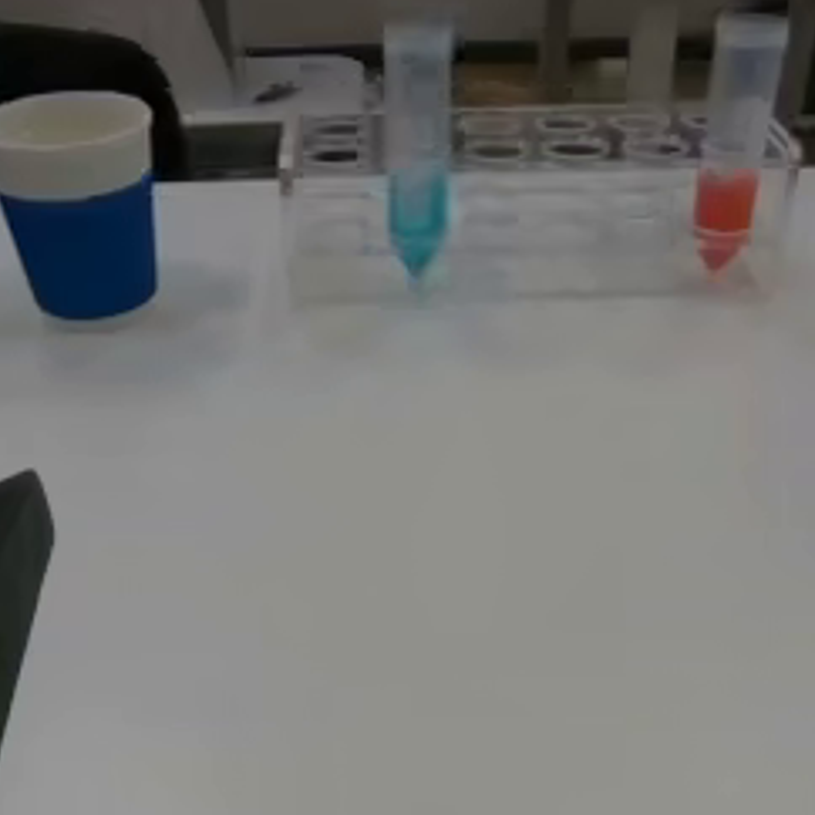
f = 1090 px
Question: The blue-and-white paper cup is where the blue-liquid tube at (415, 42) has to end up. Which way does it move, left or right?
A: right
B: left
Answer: B

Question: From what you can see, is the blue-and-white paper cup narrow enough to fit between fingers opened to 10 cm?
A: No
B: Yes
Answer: B

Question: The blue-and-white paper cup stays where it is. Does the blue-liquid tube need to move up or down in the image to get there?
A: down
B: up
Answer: A

